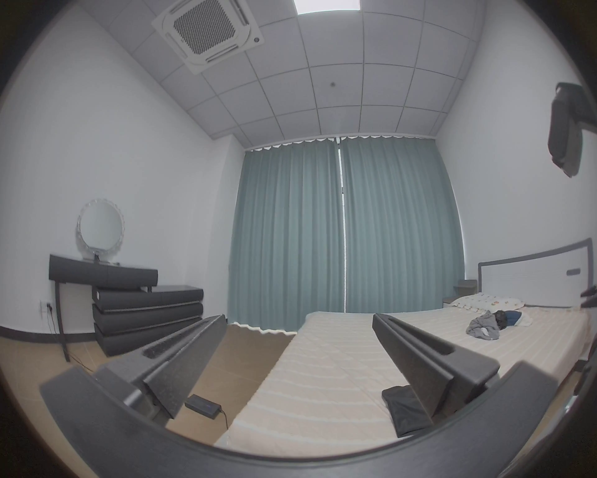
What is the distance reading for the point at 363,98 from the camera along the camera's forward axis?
60.45 inches

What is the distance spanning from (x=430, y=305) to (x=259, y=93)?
3.371 meters

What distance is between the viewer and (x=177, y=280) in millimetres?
1753

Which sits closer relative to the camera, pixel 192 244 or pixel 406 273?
pixel 406 273

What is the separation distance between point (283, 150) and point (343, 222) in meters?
1.557

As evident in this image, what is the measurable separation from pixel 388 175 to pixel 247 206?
6.912 ft

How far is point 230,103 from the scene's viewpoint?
1.661m

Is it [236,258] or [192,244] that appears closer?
[192,244]

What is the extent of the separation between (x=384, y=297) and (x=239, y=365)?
1.693m

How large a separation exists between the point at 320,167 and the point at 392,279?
1806 millimetres

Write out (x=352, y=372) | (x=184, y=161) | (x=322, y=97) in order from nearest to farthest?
(x=352, y=372)
(x=322, y=97)
(x=184, y=161)

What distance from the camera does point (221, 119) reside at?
1904 millimetres

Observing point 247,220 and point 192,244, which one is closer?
point 192,244

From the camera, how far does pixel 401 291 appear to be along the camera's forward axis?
1.694 meters

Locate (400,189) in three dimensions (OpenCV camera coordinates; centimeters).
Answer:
(139.7, -67.2, 191.2)

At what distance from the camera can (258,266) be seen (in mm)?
2163

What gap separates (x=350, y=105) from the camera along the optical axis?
5.505ft

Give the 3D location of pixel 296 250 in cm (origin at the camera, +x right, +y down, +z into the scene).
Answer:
(-1.3, 13.9, 208.6)

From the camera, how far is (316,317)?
140.8 centimetres

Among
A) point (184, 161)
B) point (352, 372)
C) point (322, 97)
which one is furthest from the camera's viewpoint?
point (184, 161)

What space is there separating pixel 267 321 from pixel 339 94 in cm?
305.2

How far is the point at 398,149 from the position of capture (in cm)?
201.9

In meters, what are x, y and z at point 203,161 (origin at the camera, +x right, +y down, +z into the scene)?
(-1.470, -1.225, 2.175)
